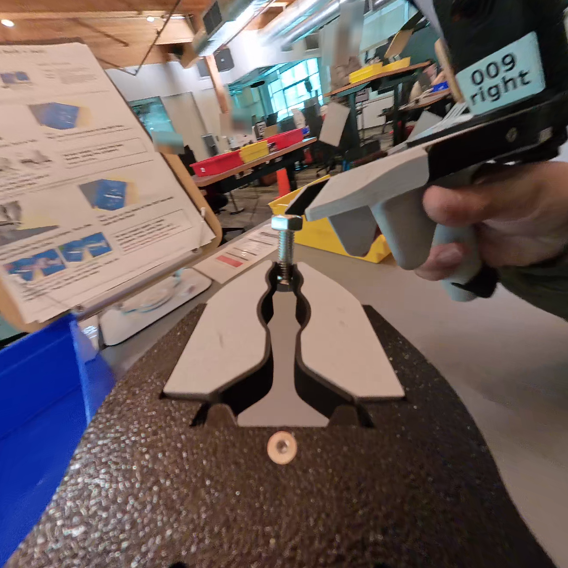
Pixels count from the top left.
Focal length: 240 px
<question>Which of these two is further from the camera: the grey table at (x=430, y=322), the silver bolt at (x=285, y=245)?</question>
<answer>The grey table, I'd say.</answer>
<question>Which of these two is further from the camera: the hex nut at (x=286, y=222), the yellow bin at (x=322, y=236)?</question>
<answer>The yellow bin, I'd say.</answer>
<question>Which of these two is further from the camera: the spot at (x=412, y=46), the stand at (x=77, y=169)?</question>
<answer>The spot at (x=412, y=46), I'd say.</answer>
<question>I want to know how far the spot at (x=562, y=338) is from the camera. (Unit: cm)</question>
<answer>Looks like 23.6cm.</answer>
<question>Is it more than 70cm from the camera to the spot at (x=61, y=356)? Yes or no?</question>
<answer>No.</answer>
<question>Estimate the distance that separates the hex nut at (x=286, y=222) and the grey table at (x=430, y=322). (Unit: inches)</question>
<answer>About 10.2in, straight-line.</answer>
